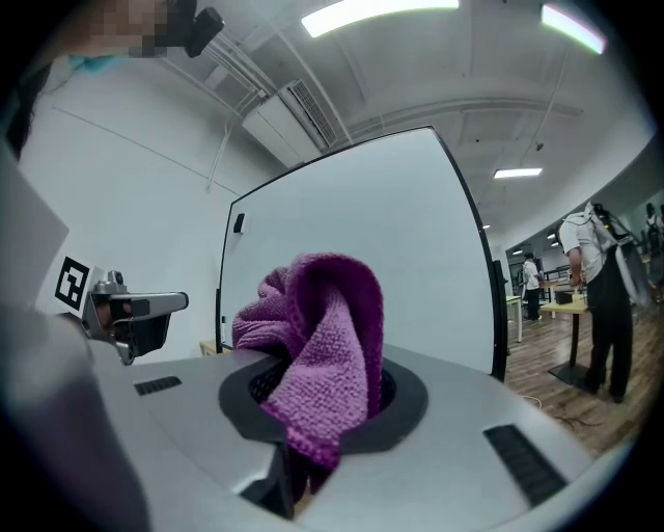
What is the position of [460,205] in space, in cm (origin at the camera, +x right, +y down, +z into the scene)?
(38.5, -16.6, 37.5)

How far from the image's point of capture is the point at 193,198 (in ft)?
3.325

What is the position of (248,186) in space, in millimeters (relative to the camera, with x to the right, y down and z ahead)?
(-949, -855, 1582)

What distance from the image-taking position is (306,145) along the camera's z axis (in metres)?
1.669

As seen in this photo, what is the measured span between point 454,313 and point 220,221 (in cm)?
169.9

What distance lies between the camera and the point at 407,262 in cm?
42.0

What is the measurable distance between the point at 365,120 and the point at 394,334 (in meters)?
2.634

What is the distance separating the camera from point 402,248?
0.434 m

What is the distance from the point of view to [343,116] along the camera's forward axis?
1.734m

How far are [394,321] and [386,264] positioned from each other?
0.165 m

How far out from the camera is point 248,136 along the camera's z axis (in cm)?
159.2

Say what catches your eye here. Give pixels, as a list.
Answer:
- purple cloth (322, 348)

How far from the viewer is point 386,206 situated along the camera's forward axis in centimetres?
47.9

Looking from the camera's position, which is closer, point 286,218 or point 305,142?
point 286,218

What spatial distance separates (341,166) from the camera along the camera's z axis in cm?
59.1

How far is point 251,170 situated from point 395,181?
185.2 cm

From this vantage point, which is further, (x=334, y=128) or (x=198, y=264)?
(x=334, y=128)

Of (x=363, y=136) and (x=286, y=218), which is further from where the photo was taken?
(x=363, y=136)
